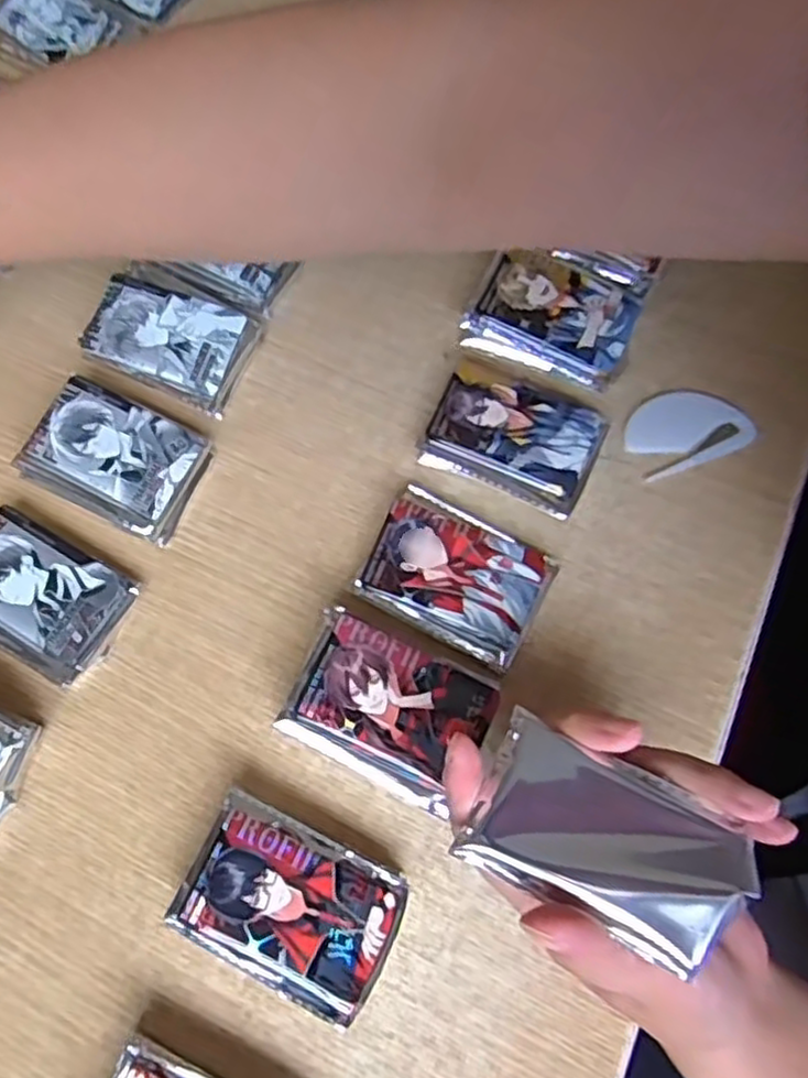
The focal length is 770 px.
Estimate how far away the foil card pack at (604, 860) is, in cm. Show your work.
Endpoints: (487, 762), (748, 905)
Physical size ≈ 10.8 cm
Size in pixels = √((748 − 487)² + (905 − 762)²) = 298 px
Distance = focal length × physical size ÷ size in pixels = 770 × 10.8 ÷ 298 = 27.9 cm
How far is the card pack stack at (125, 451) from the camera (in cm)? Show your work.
Endpoints: (40, 419), (191, 496)
Physical size ≈ 9.2 cm
Size in pixels = √((191 − 40)² + (496 − 419)²) = 169 px
Distance = focal length × physical size ÷ size in pixels = 770 × 9.2 ÷ 169 = 41.9 cm
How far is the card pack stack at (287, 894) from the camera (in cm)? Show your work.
Endpoints: (196, 859), (386, 960)
Physical size ≈ 9.5 cm
Size in pixels = √((386 − 196)² + (960 − 859)²) = 215 px
Distance = focal length × physical size ÷ size in pixels = 770 × 9.5 ÷ 215 = 34.0 cm
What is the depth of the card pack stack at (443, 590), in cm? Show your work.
Endpoints: (378, 538), (533, 618)
Physical size ≈ 9.0 cm
Size in pixels = √((533 − 378)² + (618 − 538)²) = 174 px
Distance = focal length × physical size ÷ size in pixels = 770 × 9.0 ÷ 174 = 39.8 cm
